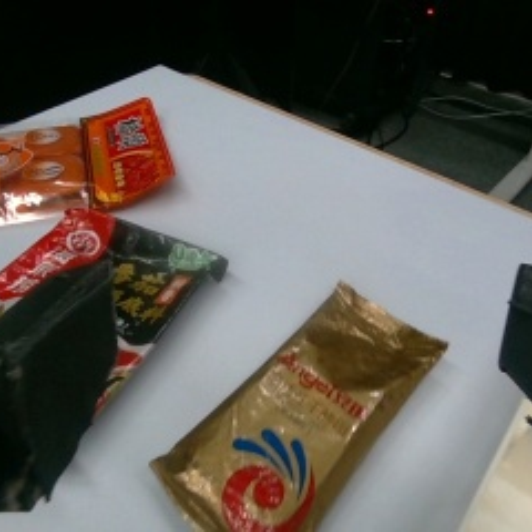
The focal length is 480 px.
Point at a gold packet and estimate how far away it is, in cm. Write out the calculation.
Location: (253, 473)
Endpoints: (257, 370), (353, 471)
Apparent span = √((353 − 257)² + (471 − 370)²) = 139 px
True span ≈ 8.3 cm
Distance from the camera = focal length × true span ÷ apparent span = 480 × 8.3 ÷ 139 = 28.7 cm
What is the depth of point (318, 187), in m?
0.50
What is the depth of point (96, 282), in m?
0.08
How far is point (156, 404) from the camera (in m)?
0.32
